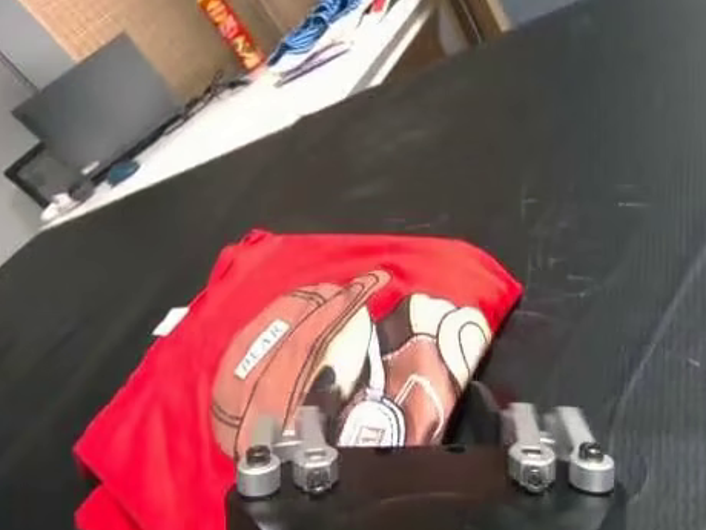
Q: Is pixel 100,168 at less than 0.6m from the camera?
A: no
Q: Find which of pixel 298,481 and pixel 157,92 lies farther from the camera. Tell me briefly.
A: Pixel 157,92 is the more distant one.
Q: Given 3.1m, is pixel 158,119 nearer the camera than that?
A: yes
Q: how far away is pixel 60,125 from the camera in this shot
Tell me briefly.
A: 1.43m or so.
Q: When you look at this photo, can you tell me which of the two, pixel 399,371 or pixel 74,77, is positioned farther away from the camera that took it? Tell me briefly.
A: Pixel 74,77 is further away.
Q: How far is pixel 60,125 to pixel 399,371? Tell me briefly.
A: Straight line: 1.52m.
